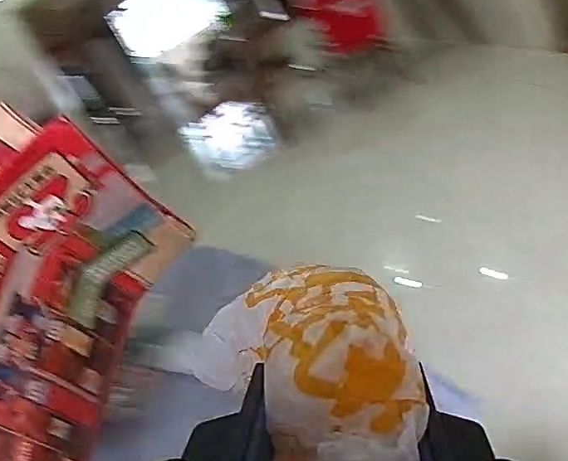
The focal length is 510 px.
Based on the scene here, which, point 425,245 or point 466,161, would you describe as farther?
point 466,161

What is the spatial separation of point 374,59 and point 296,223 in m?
1.825

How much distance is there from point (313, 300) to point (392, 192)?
6.121 feet

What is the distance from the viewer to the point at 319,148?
9.027 feet

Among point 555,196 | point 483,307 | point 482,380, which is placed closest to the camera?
point 482,380

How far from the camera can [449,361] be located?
1.120m

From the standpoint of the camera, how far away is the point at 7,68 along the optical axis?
396.7cm

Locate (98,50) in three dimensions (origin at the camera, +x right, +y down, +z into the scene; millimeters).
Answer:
(-1784, -1692, 4435)

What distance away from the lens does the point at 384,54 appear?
340.3 centimetres

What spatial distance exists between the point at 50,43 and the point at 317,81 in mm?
2600

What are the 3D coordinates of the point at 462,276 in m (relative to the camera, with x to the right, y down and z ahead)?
(0.486, 0.125, 1.344)

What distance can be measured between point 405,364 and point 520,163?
5.793 ft

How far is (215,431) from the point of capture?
9.3 centimetres

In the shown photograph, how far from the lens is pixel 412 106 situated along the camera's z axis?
2.610m

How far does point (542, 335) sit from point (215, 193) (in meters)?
2.239

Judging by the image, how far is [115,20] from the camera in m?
4.357

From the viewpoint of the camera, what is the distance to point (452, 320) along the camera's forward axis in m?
1.225

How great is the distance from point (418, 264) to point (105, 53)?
4049 millimetres

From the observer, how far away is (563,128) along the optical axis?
1681 millimetres

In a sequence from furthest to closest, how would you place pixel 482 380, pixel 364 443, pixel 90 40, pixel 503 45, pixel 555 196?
pixel 90 40, pixel 503 45, pixel 555 196, pixel 482 380, pixel 364 443

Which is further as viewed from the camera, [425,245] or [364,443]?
[425,245]

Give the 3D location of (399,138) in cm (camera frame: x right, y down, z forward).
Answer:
(53.7, -43.4, 233.9)
